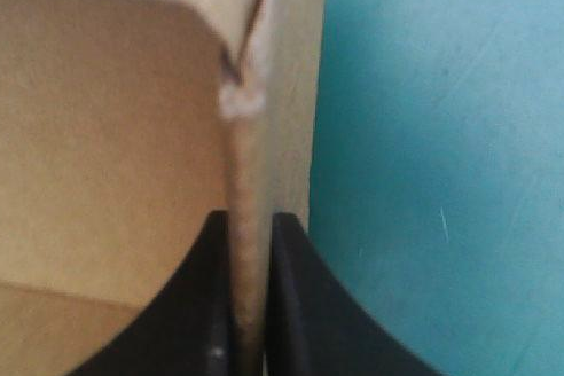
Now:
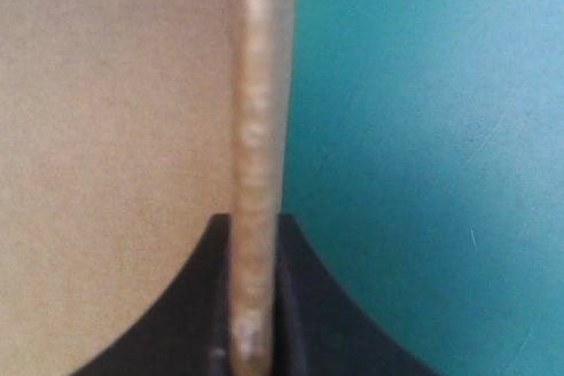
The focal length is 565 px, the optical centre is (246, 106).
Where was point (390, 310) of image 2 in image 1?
hidden
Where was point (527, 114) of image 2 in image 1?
[539, 1]
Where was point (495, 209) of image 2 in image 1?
[479, 159]
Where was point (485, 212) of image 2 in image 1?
[463, 165]
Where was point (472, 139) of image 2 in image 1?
[447, 46]
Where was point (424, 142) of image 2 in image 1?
[369, 53]
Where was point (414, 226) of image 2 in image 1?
[352, 187]
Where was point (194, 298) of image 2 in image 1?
on the gripper
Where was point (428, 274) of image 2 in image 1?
[373, 258]
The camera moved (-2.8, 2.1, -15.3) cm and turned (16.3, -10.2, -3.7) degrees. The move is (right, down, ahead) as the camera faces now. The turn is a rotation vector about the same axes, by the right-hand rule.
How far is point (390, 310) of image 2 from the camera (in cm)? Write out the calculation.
Match in image 1: hidden, so can't triangulate
Depth ~ 33.7 cm
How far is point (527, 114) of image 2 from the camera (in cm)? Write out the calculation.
Match in image 1: (539, 1)
Lens distortion: small
Corrected for the turn = (539, 1) rotated by (-16.3, 10.2, 3.7) degrees = (680, 185)
Disparity in x = 680 - 527 = 153 px
Pixels from centre = 680 - 246 = 434 px
Depth = (focal length * move right - pixels from centre * move ahead) / disparity = (565 * (-2.8) - 434 * (-15.3)) / 153 = (-1582 - (-6640.2)) / 153 = 5058.2 / 153 = 33.1 cm
